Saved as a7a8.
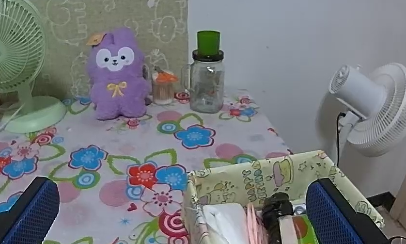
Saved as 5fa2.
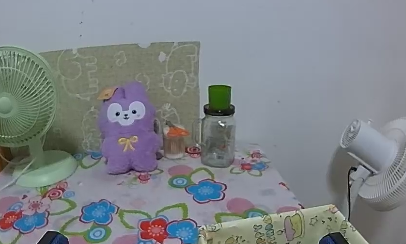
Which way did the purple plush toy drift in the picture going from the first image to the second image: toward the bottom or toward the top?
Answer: toward the bottom
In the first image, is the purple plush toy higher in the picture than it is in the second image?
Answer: yes
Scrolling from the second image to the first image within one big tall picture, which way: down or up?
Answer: down
